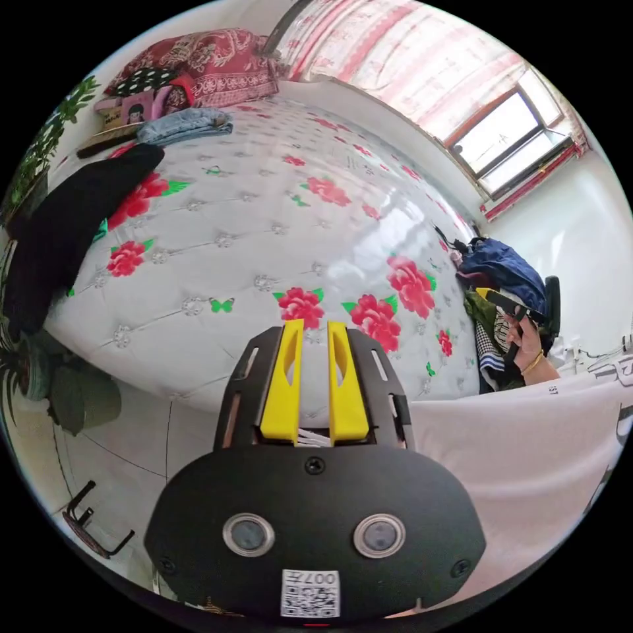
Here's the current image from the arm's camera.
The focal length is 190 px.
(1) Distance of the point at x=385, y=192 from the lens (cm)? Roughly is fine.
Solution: 69 cm
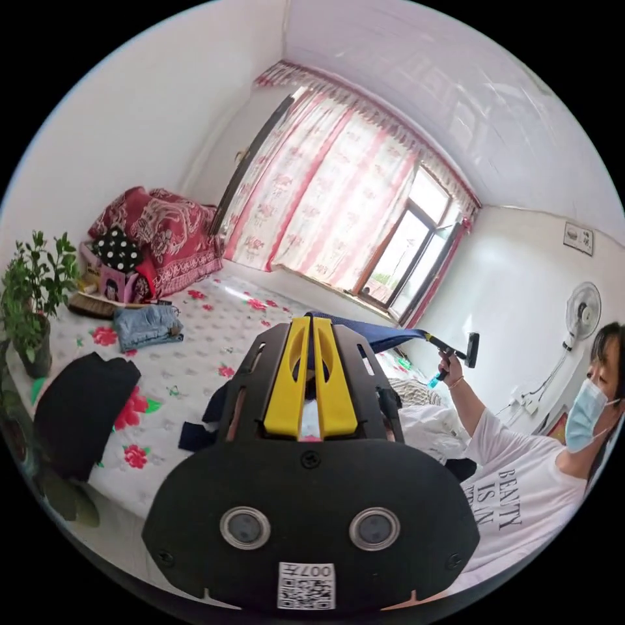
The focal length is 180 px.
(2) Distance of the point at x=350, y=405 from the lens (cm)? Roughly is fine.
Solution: 7 cm
